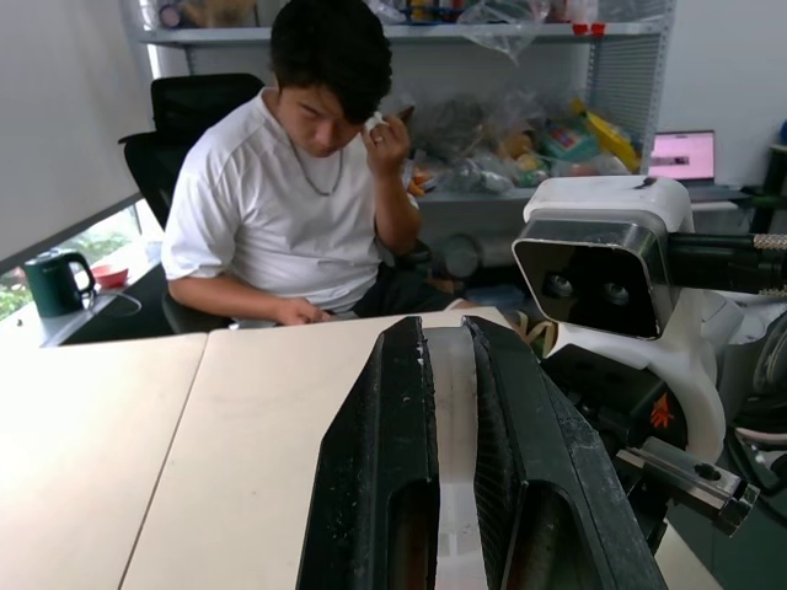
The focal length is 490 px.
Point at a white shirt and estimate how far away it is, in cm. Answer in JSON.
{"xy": [289, 209], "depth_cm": 92.5}
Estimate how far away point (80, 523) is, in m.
0.359
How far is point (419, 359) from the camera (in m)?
0.080
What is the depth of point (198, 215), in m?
0.864
